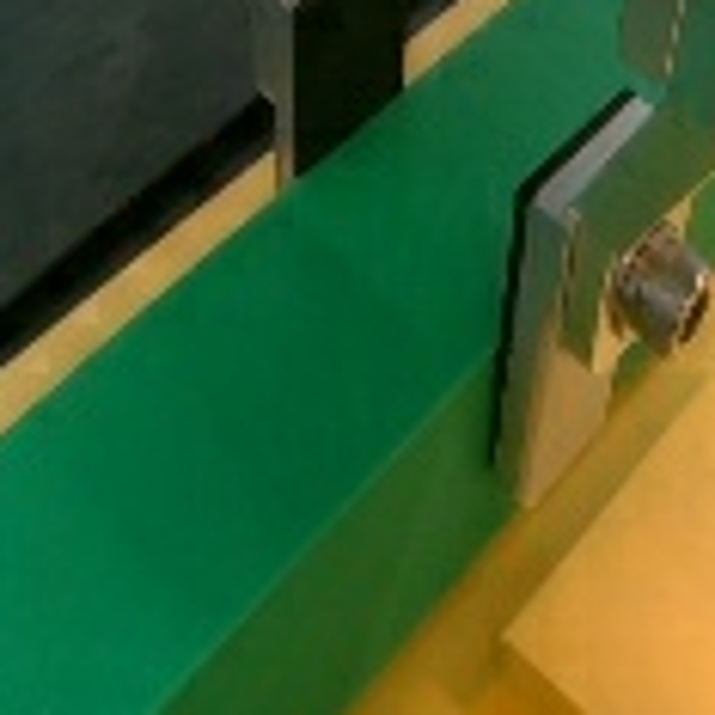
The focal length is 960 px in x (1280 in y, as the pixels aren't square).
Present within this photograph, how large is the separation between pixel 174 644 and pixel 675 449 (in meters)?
0.091

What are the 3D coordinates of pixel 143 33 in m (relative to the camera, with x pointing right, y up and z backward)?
(-0.063, 0.071, -0.294)

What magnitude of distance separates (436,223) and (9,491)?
0.064m

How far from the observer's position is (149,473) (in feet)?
0.377

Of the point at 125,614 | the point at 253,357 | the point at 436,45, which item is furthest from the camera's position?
the point at 436,45

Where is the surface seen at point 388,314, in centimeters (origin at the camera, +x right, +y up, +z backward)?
(0.4, 0.4, -13.0)

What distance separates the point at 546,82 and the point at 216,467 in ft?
0.248

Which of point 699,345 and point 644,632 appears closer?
point 644,632

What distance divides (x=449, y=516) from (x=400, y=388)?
0.021 metres

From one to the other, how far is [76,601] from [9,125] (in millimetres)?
191

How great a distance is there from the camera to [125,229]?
28.7 cm

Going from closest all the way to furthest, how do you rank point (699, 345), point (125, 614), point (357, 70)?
point (125, 614) < point (357, 70) < point (699, 345)

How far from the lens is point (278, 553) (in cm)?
10.9

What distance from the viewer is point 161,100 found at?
0.965 ft

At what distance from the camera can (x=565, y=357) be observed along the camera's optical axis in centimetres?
12.0

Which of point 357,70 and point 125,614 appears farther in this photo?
point 357,70

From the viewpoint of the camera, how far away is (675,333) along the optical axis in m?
0.109

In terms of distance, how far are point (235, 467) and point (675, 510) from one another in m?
0.074

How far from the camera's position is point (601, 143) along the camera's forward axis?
0.115 m

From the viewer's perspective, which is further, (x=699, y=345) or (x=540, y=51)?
(x=699, y=345)

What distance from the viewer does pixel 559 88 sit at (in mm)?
156

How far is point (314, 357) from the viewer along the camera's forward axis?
0.412ft

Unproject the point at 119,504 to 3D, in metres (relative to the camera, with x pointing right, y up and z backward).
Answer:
(-0.028, -0.013, -0.112)
